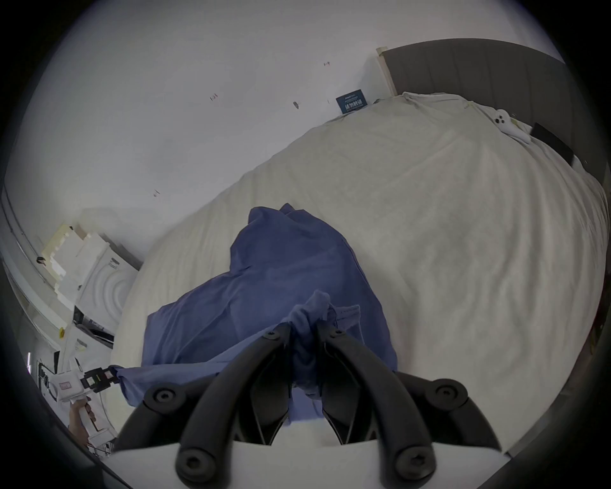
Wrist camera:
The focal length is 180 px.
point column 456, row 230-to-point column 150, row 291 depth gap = 35.5 cm
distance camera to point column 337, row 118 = 79.0 cm
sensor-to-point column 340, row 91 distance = 77.2 cm
